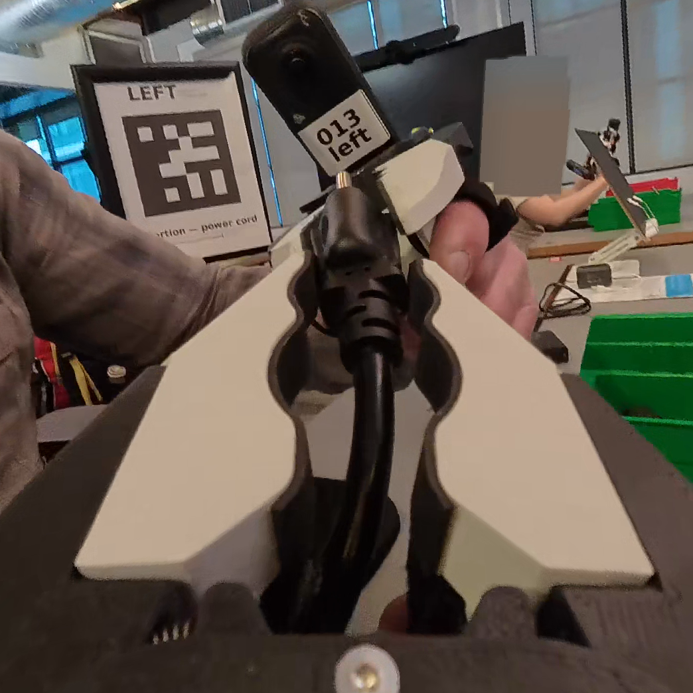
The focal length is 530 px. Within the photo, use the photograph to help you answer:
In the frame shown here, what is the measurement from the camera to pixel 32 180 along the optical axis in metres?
0.382

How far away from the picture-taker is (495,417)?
3.33 inches

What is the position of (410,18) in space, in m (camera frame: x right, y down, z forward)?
(0.603, -3.039, 4.719)

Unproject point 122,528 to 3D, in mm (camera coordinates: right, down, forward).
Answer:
(-28, 22, 70)

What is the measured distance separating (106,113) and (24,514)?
0.859 m

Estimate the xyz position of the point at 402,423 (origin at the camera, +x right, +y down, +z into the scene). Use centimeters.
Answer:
(6.2, 7.9, 57.7)

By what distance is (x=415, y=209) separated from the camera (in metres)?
0.144

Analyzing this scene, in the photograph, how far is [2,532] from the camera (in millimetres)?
70

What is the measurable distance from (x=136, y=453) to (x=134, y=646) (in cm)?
2.8

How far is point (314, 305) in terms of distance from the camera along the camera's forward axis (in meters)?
0.131

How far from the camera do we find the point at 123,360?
465 mm

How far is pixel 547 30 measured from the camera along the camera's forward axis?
438.8 cm

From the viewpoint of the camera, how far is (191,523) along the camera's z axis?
70mm

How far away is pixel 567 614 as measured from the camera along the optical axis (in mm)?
61
